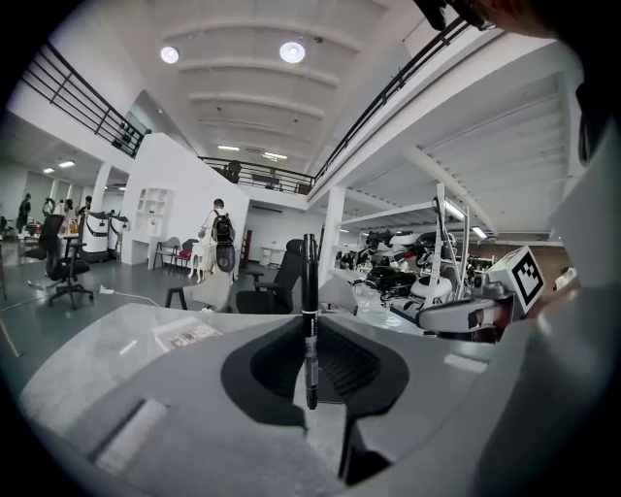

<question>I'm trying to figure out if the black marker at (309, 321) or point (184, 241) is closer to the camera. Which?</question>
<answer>black marker at (309, 321)</answer>
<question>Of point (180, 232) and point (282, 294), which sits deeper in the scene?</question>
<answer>point (180, 232)</answer>
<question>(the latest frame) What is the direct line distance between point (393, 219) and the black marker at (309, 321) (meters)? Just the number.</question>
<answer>1.96</answer>
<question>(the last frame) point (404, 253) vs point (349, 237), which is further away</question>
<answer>point (349, 237)</answer>
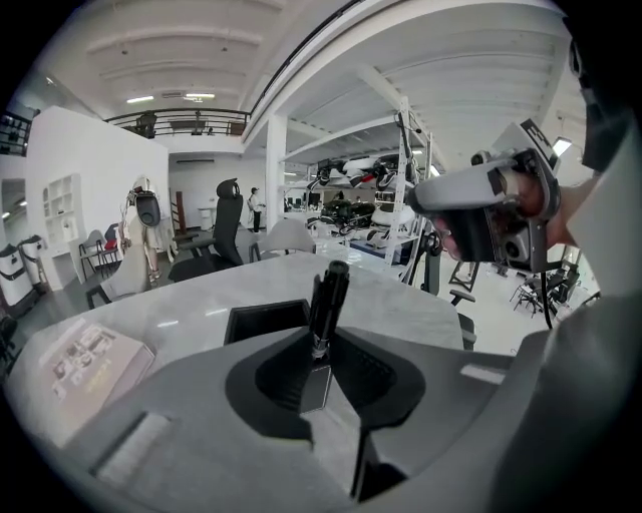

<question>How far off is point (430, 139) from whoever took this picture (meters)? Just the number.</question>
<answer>1.01</answer>
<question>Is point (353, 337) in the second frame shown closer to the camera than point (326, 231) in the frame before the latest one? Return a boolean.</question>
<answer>True</answer>
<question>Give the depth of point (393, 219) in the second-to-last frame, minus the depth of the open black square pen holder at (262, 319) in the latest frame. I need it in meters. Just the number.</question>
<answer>1.53</answer>
